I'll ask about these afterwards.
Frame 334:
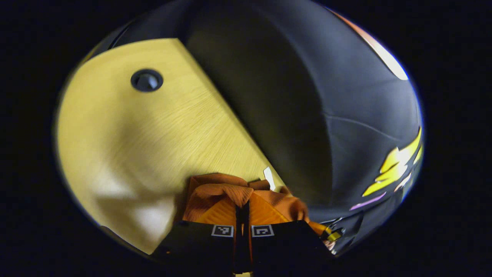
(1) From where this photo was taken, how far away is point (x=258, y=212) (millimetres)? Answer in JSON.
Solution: {"answer_mm": 92}
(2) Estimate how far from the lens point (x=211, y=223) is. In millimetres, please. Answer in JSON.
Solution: {"answer_mm": 72}
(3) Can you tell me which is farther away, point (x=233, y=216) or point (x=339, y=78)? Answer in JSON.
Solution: {"answer": "point (x=339, y=78)"}
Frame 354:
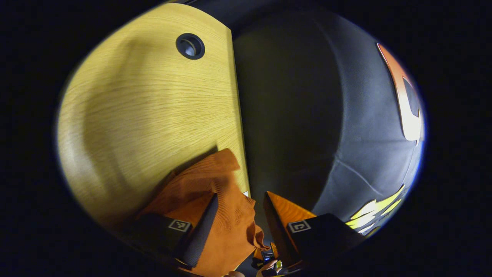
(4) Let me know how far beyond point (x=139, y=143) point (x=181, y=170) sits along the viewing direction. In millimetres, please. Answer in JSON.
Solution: {"answer_mm": 42}
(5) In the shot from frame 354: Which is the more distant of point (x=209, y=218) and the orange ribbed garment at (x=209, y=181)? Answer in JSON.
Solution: {"answer": "orange ribbed garment at (x=209, y=181)"}
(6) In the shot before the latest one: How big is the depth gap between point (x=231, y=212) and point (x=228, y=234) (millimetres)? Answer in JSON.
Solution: {"answer_mm": 39}
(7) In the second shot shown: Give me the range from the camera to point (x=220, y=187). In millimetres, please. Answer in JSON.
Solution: {"answer_mm": 137}
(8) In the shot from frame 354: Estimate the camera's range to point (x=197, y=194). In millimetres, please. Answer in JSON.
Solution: {"answer_mm": 115}
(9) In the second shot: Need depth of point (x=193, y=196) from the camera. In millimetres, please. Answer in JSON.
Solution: {"answer_mm": 111}
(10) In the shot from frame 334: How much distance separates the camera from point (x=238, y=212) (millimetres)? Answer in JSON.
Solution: {"answer_mm": 94}
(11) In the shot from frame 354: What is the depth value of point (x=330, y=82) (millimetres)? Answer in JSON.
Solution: {"answer_mm": 139}
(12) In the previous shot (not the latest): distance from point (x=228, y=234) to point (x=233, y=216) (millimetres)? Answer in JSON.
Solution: {"answer_mm": 31}
